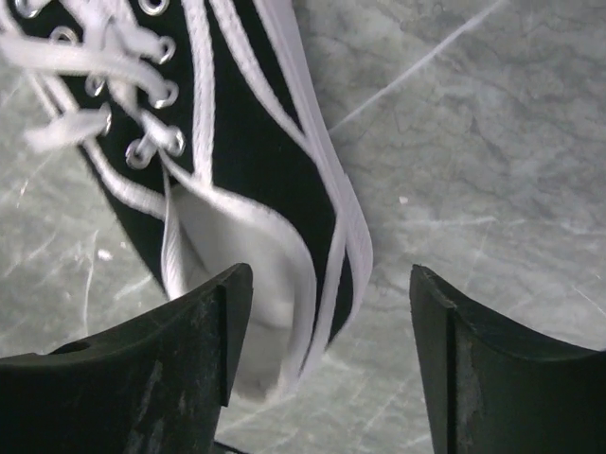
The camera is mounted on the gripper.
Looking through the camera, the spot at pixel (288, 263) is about 138 mm away.
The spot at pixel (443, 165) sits 187 mm from the camera.
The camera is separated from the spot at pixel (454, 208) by 197 mm.
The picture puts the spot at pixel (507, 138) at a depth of 176 mm.
